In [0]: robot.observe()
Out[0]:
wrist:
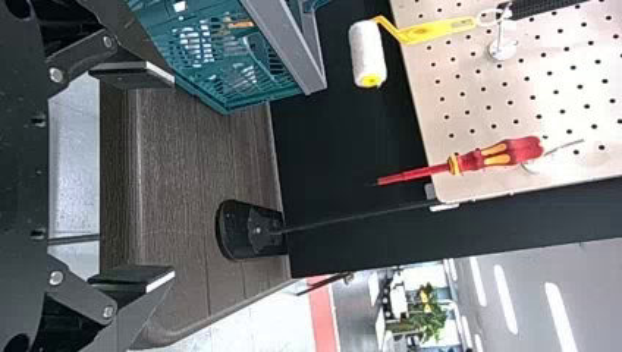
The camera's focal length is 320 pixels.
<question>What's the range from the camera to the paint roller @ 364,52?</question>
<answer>16.2 inches</answer>
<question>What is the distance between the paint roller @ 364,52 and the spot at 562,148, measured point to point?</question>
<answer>11.7 inches</answer>
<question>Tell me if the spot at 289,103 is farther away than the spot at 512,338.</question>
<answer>no</answer>
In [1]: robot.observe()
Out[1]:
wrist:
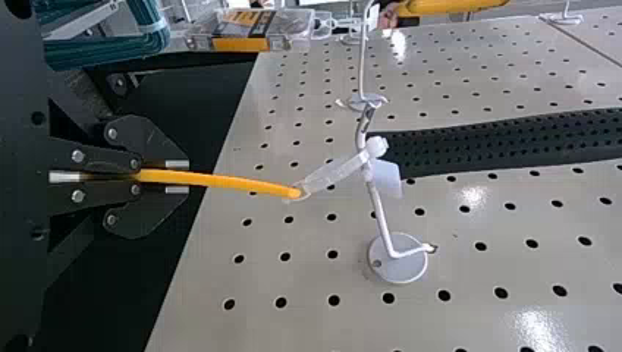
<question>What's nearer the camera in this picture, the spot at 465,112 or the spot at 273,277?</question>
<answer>the spot at 273,277</answer>
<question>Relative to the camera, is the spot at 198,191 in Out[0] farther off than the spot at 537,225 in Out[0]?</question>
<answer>no</answer>
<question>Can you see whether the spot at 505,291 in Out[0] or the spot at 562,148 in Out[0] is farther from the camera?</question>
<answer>the spot at 505,291 in Out[0]</answer>
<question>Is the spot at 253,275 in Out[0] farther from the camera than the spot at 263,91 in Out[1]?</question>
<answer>yes</answer>
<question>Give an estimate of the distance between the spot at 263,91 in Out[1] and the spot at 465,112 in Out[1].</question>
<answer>8.4 inches</answer>
